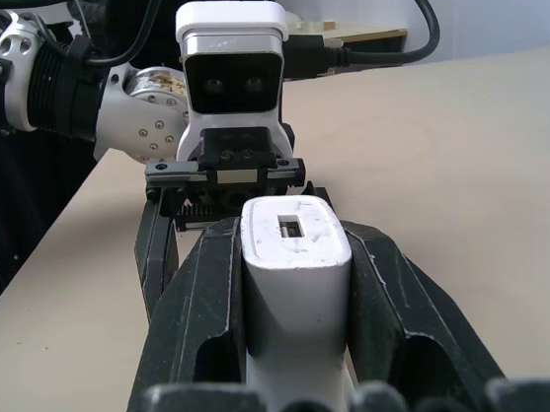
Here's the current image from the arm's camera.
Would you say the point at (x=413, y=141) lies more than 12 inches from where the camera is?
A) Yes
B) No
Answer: A) Yes
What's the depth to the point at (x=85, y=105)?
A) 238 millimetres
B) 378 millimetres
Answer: A) 238 millimetres
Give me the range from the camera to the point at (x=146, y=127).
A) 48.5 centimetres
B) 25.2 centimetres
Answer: B) 25.2 centimetres
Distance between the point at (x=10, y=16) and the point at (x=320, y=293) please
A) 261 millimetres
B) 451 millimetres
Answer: A) 261 millimetres
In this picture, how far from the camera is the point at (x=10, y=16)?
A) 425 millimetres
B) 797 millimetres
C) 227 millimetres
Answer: C) 227 millimetres
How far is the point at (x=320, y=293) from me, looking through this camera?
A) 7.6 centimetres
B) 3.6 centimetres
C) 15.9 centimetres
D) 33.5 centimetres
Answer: A) 7.6 centimetres
